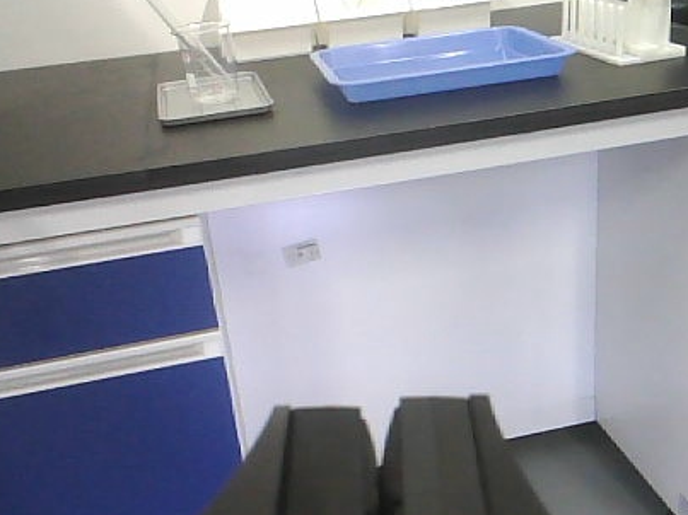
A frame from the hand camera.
### How far is point (355, 396) from me, looking through this camera?
1) 1.49 metres
2) 4.07 metres
3) 2.47 metres
1

### What is the distance between point (560, 422) and point (658, 473), measured point to point?
1) 1.34 metres
2) 0.43 metres
3) 0.76 metres
4) 0.24 metres
4

### How far is point (463, 350) located from point (340, 166)?
1) 0.34 metres
2) 0.67 metres
2

